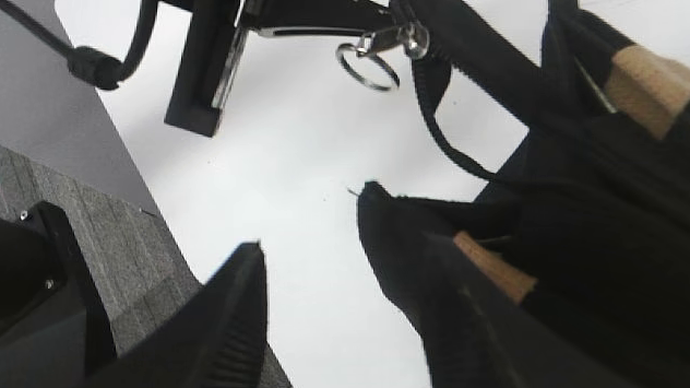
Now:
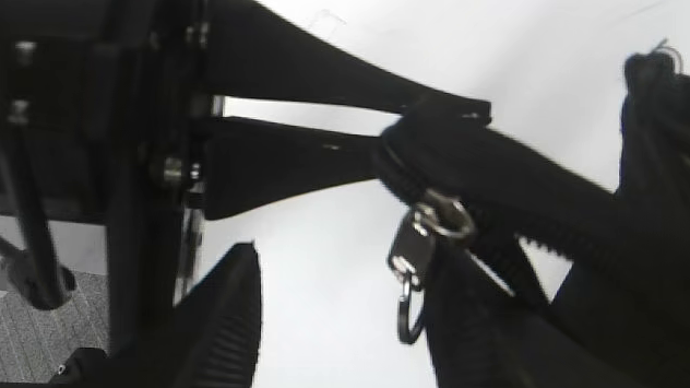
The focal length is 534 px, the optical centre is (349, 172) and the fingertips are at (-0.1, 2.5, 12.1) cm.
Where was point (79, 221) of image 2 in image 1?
[174, 4]
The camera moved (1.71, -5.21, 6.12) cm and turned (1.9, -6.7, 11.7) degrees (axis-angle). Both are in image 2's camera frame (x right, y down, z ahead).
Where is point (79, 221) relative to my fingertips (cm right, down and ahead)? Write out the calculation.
Same point in image 1: (174, 4)
Lens distortion: small
With the camera's turn undone = (174, 4) rotated by (-1.9, 6.7, -11.7) degrees = (215, 59)
Disparity in y = 59 - 221 = -162 px
Pixels from centre = 59 - 172 = -113 px
Depth = (focal length * move down - pixels from centre * move ahead) / disparity = (534 * (-5.21) - (-113) * 6.12) / (-162) = (-2782.14 - (-691.56)) / (-162) = -2090.58 / (-162) = 12.9 cm
Right of the camera = (x - centre x) * depth / focal length = (79 - 349) * 12.9 / 534 = -6.5 cm
Down from the camera = (y - centre y) * depth / focal length = (221 - 172) * 12.9 / 534 = 1.2 cm
Offset = (right, down, depth) - fingertips = (-6.5, 1.2, 12.9) - (-0.1, 2.5, 12.1) = (-6.4, -1.3, 0.8) cm
If I closed now, would that point be between the fingertips? no
